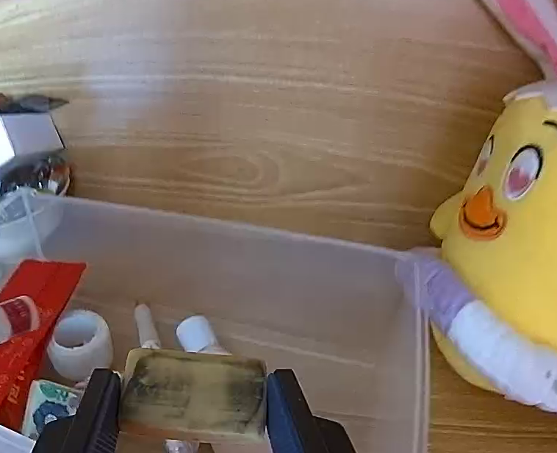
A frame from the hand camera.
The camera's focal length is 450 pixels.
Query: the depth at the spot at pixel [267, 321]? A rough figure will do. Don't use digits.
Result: Twenty-eight centimetres.
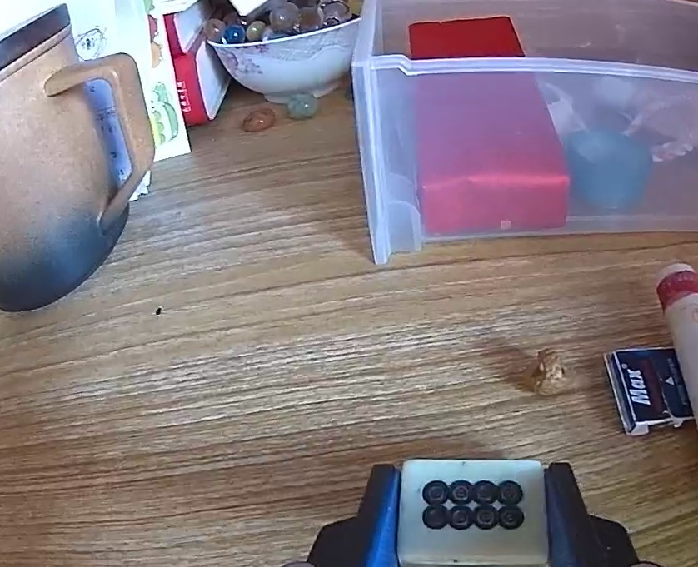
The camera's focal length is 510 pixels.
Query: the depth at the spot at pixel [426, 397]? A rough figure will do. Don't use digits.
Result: Fourteen centimetres.
